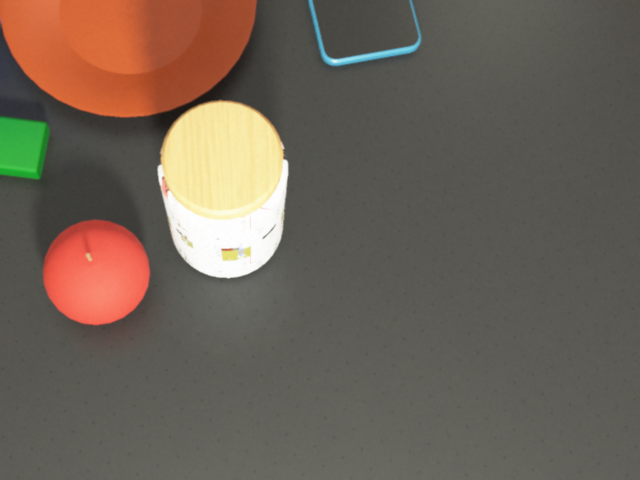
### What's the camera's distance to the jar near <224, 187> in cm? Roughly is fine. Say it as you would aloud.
Sixty-seven centimetres.

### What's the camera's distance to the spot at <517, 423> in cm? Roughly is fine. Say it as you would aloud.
Seventy-eight centimetres.

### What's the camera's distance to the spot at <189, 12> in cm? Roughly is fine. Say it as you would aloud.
Eighty-five centimetres.

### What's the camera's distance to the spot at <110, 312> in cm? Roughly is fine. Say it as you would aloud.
Seventy-four centimetres.

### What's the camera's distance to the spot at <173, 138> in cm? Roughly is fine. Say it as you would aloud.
Sixty-seven centimetres.

